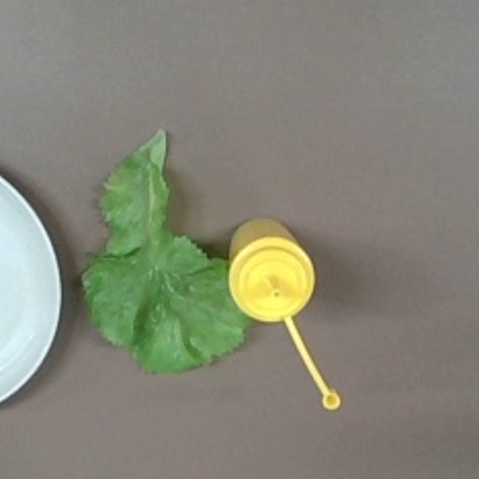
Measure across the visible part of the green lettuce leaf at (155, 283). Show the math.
True span ≈ 14.6 cm
Opposite edges: (106, 181), (195, 365)
Apparent span = √((195 − 106)² + (365 − 181)²) = 204 px
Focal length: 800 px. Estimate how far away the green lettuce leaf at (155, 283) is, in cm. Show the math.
Distance from the camera = focal length × true span / apparent span = 800 × 14.6 / 204 = 57.3 cm
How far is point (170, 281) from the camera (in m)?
0.562
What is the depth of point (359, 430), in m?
0.609
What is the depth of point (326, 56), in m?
0.543
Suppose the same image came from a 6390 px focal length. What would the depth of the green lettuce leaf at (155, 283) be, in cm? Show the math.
Distance from the camera = focal length × true span / apparent span = 6390 × 14.6 / 204 = 457.3 cm
